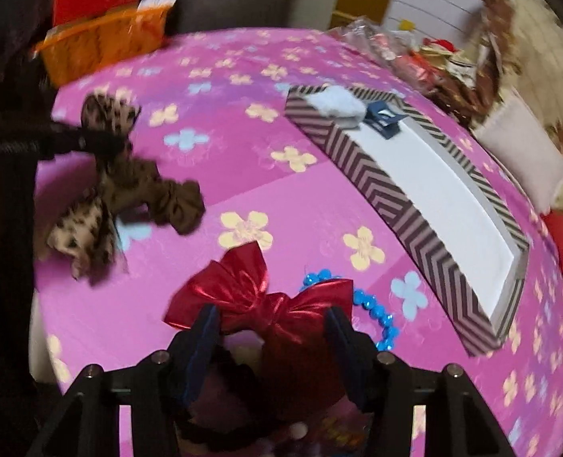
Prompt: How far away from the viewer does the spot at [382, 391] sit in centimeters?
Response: 5.7cm

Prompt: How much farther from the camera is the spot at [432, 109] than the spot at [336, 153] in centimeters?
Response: 27.9cm

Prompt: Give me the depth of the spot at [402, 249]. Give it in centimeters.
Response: 19.1cm

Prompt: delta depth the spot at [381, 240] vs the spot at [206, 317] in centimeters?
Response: 9.9cm

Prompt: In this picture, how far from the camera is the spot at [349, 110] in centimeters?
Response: 25.0cm

